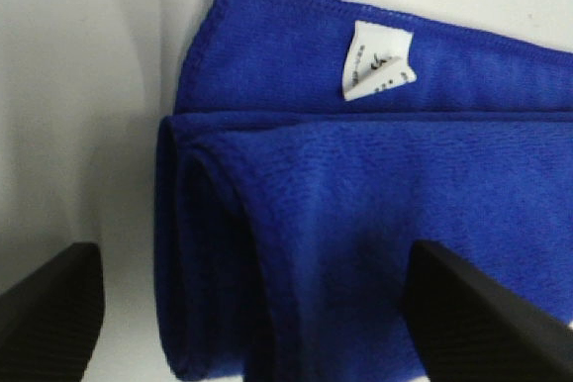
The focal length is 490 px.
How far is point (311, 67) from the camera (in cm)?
15.6
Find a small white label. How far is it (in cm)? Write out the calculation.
Location: (376, 60)
Opposite edges: (345, 60), (408, 60)
Size in pixels = 408 − 345 = 63 px
Physical size ≈ 2.1 cm
Distance = focal length × physical size ÷ size in pixels = 490 × 2.1 ÷ 63 = 16.3 cm
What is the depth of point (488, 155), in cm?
14.4
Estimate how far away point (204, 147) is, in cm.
10.6
